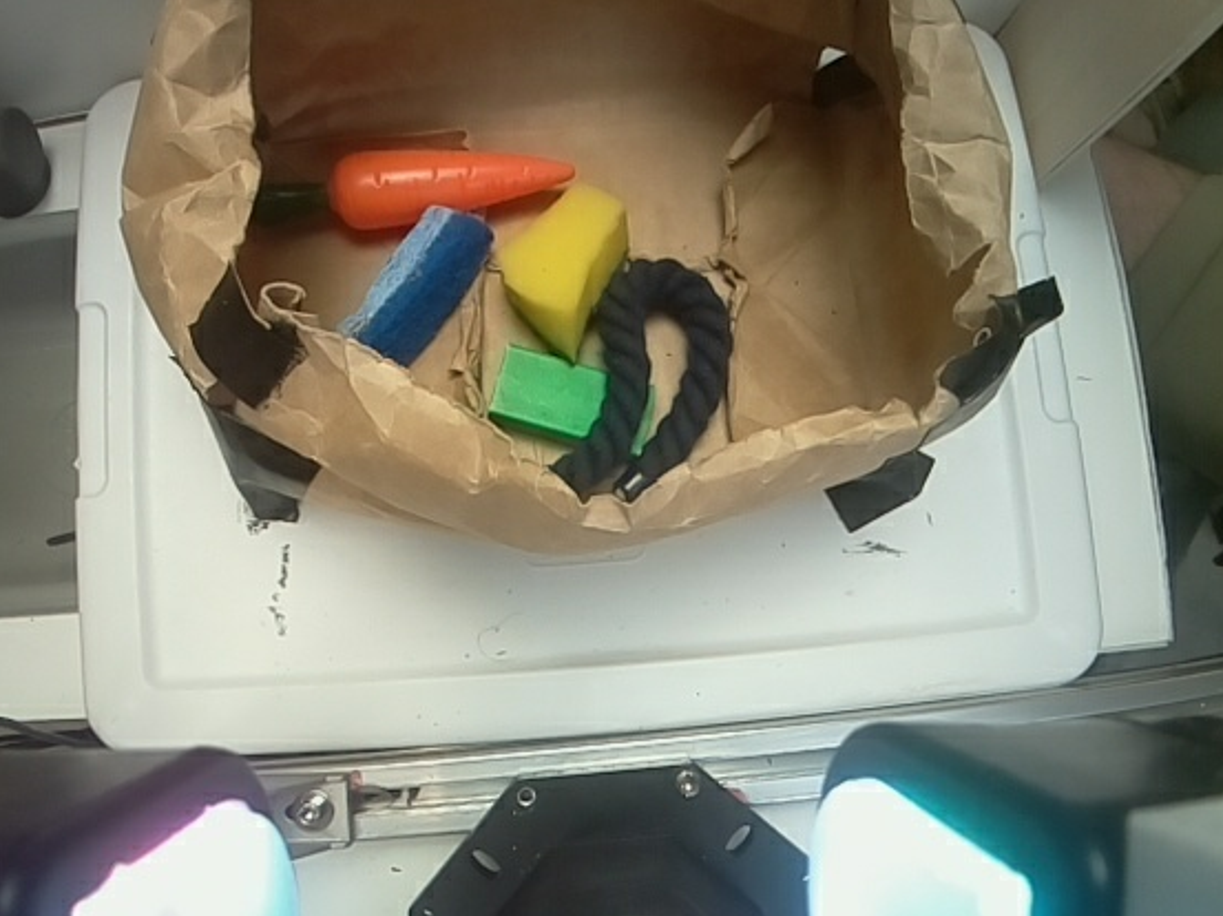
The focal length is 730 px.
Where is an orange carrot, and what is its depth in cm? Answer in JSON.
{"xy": [383, 189], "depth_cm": 27.8}
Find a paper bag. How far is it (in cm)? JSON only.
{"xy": [834, 195], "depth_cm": 29.3}
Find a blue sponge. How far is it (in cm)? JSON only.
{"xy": [421, 284], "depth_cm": 27.2}
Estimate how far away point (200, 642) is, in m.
0.292
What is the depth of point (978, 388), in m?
0.169
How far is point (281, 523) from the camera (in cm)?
29.5
